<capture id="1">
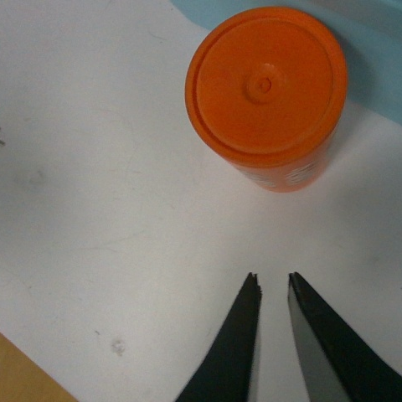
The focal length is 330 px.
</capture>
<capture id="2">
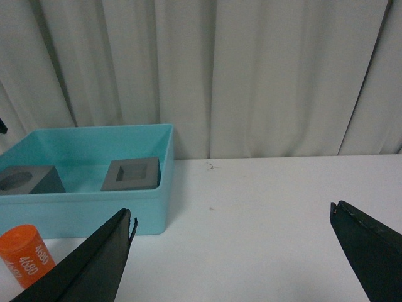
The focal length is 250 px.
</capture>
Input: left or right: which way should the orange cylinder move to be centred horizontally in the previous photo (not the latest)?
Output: left
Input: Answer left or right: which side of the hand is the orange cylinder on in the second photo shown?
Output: left
